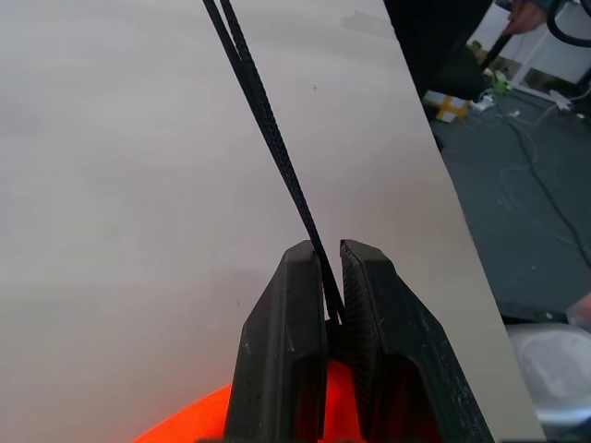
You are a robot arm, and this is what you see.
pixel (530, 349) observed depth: 32.8 cm.
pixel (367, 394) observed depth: 6.7 cm.
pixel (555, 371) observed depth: 30.7 cm.
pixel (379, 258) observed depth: 8.2 cm.
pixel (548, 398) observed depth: 29.7 cm.
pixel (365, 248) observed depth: 8.9 cm.
